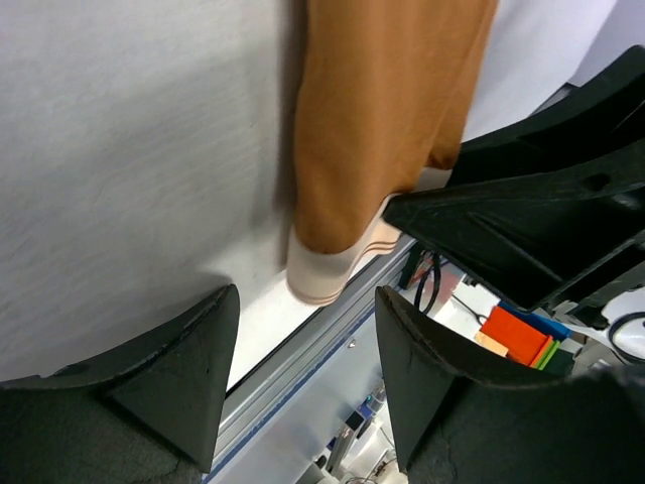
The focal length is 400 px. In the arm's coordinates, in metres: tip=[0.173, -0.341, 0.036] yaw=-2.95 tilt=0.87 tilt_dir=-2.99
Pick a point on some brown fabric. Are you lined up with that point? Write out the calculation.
Brown fabric: at (393, 66)
Going straight down, the gripper lands at: (265, 260)
Error right in the image ≈ 0.038 m
Error up in the image ≈ 0.072 m
Image right, in the arm's axes = (cos(yaw), sin(yaw)) = (cos(-2.95), sin(-2.95)) = (-0.982, -0.190)
Image up, in the arm's axes = (-sin(yaw), cos(yaw)) = (0.190, -0.982)
Move = error right · image right + error up · image up = 0.038 · (-0.982, -0.190) + 0.072 · (0.190, -0.982) = (-0.024, -0.078) m
New position = tip + move = (0.173, -0.341) + (-0.024, -0.078) = (0.149, -0.419) m
Length of the move = √((-0.024)² + (-0.078)²) = 0.082 m
Lined up (within 0.02 m)? 0.082 ≥ 0.02, so no
